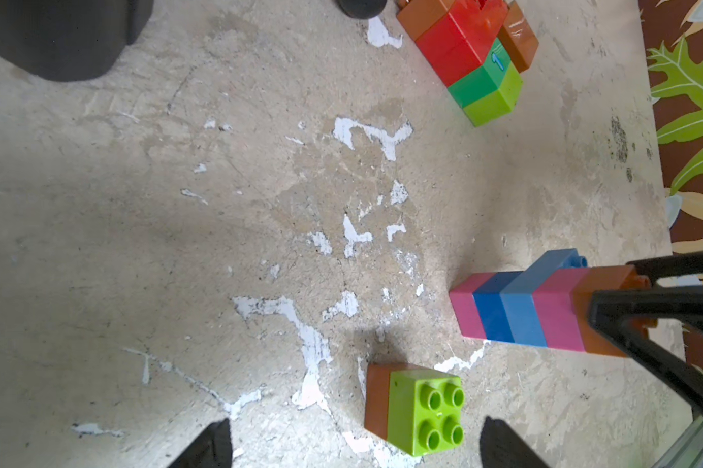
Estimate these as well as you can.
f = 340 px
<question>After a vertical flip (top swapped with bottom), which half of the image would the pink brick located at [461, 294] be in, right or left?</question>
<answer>right</answer>
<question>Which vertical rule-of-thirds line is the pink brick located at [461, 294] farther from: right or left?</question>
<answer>left</answer>
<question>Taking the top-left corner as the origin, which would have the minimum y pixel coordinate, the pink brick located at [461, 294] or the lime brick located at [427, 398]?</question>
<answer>the pink brick</answer>
